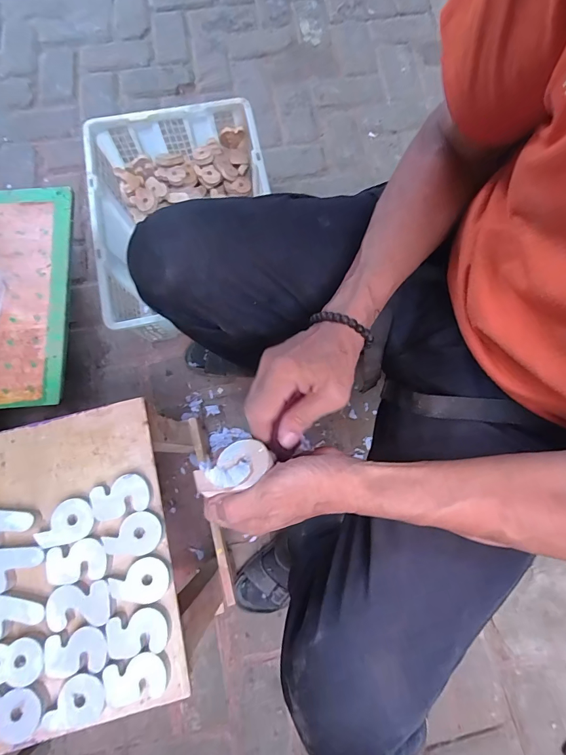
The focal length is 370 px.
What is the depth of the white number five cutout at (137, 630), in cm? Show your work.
Edge pixels: (105, 632), (168, 632)
Actual size ~ 6.6 cm
Size in the image = 168 - 105 = 63 px
Distance = focal length * actual size / size in the image = 370 * 6.6 / 63 = 38.8 cm
